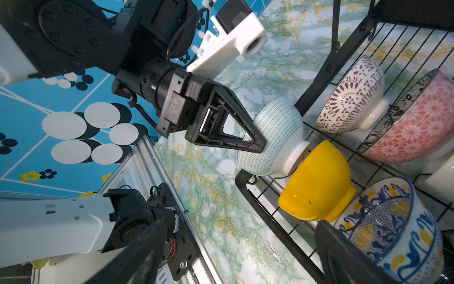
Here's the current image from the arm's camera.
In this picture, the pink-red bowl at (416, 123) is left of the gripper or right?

Right, judging by the image.

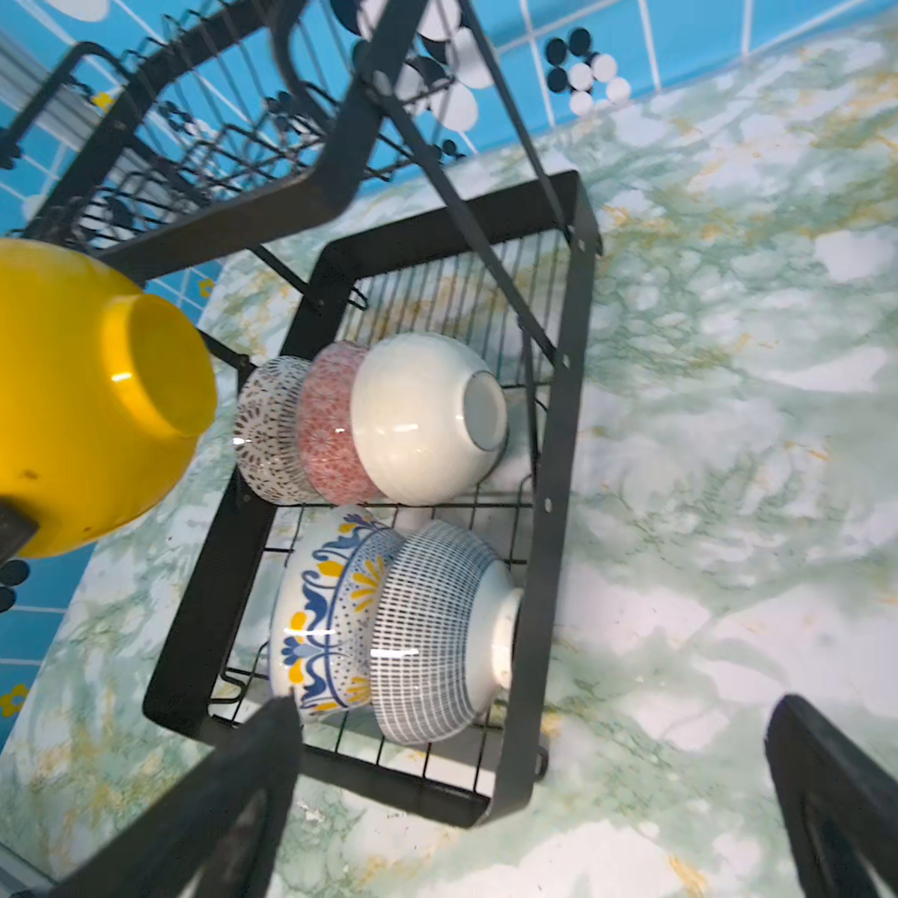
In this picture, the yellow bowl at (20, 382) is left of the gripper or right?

Left, judging by the image.

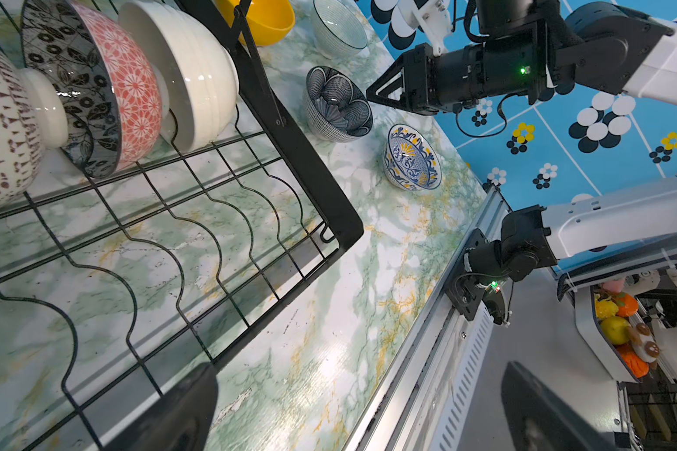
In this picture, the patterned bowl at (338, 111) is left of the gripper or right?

Left, judging by the image.

